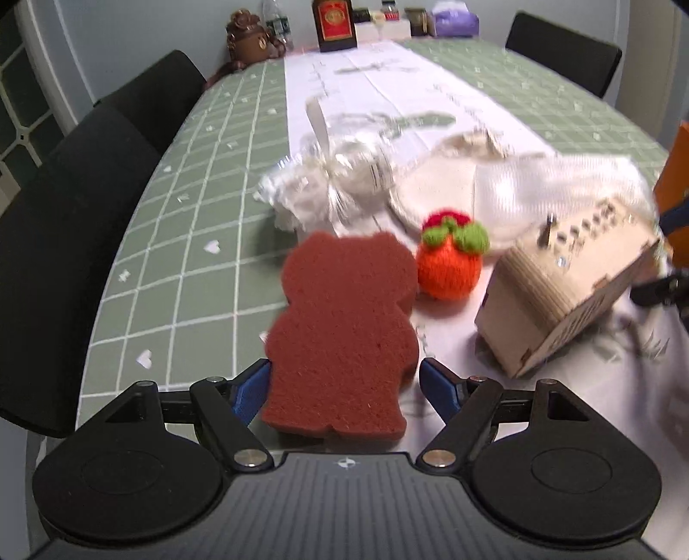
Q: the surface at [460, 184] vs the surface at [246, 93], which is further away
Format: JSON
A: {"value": "surface at [246, 93]"}
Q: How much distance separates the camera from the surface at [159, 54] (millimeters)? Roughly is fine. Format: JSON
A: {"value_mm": 646}
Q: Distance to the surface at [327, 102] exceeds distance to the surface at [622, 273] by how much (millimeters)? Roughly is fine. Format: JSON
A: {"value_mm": 303}
